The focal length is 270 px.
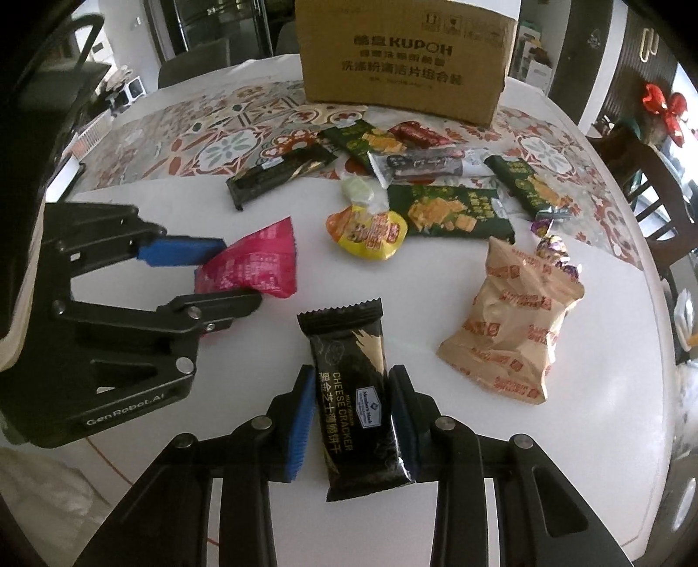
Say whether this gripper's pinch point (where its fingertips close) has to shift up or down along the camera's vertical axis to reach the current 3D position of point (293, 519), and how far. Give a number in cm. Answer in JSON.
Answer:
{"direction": "down", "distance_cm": 7.1}

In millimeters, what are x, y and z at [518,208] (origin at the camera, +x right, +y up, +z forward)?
(134, 75, 180)

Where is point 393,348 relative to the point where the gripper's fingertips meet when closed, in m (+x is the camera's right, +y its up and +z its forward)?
(0.020, 0.012, 0.007)

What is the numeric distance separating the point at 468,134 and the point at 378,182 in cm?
14.6

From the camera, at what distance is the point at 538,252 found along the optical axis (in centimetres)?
15.6

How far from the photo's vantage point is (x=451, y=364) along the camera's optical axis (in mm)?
129

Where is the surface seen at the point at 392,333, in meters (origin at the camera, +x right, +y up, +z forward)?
(0.021, -0.017, 0.140)

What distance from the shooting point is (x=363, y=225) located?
0.495 ft

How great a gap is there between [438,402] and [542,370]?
54 mm

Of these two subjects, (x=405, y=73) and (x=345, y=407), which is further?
(x=405, y=73)

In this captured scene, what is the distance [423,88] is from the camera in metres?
0.219

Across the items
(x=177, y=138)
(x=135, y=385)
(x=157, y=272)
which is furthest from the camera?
(x=177, y=138)

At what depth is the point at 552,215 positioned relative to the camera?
0.546 ft

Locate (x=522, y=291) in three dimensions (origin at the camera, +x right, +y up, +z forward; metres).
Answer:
(0.082, 0.005, 0.113)

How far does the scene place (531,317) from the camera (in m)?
0.104

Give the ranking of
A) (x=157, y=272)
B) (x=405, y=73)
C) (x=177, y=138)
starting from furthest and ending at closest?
1. (x=177, y=138)
2. (x=405, y=73)
3. (x=157, y=272)

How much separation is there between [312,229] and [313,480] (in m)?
0.149

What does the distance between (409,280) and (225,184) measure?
181mm

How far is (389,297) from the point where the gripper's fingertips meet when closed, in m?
0.047

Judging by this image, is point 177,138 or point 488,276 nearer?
point 488,276

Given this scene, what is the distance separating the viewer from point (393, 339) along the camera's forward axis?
0.138m

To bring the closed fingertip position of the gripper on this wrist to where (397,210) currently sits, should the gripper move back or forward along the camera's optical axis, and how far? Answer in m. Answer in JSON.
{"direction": "forward", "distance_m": 0.043}

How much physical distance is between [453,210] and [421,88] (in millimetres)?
181

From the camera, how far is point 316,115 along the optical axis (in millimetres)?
256

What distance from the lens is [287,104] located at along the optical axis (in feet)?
0.926

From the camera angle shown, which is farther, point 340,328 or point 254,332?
point 254,332

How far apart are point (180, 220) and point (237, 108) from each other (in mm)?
244
